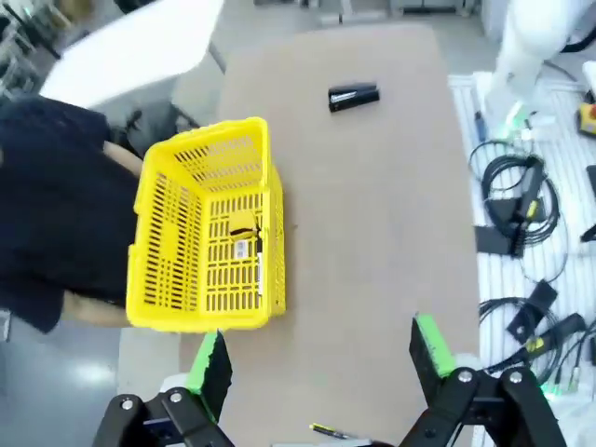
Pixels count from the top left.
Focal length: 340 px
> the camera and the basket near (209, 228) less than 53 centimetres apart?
No.
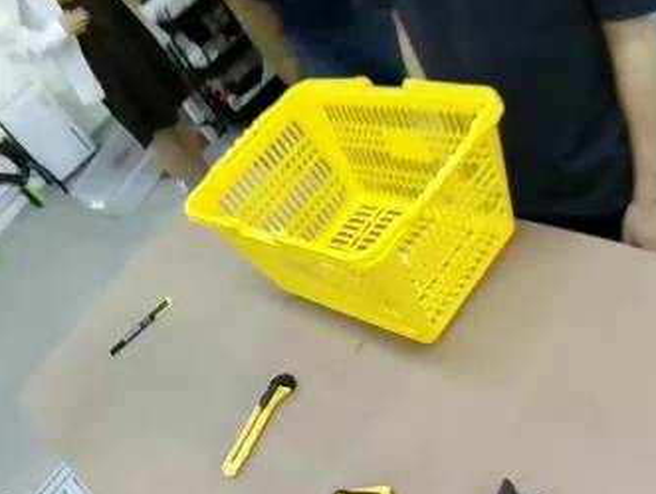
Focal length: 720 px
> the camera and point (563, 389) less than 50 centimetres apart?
No.
